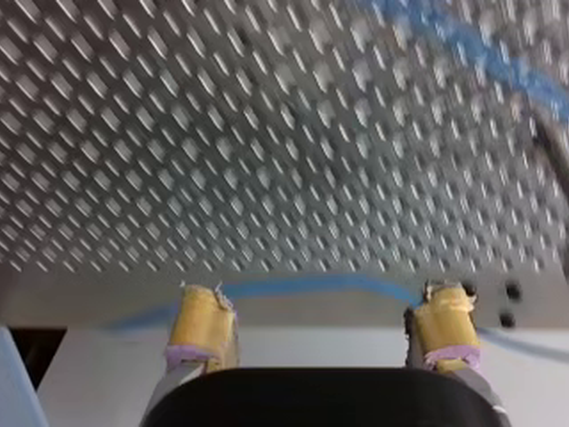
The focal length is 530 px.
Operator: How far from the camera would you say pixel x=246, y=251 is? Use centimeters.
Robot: 36 centimeters
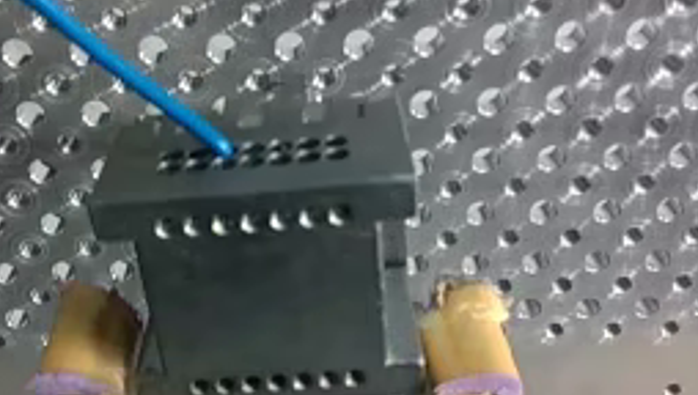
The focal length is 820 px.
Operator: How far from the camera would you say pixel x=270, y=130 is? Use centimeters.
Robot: 12 centimeters
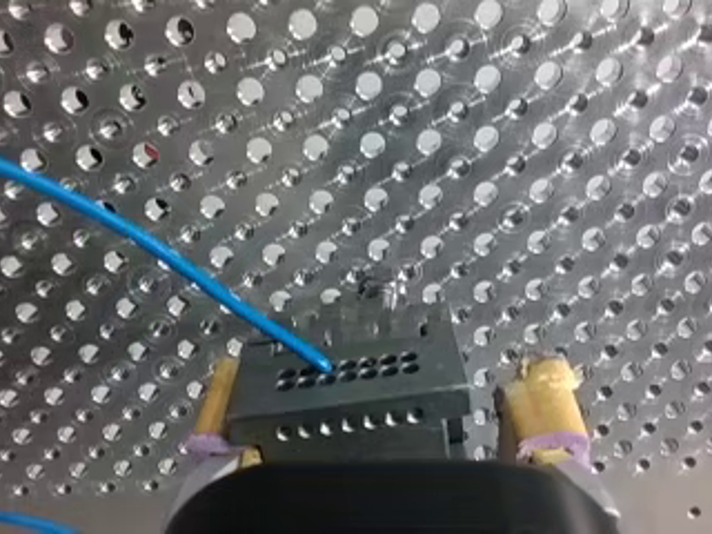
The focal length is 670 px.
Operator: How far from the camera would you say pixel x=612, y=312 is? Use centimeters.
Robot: 26 centimeters
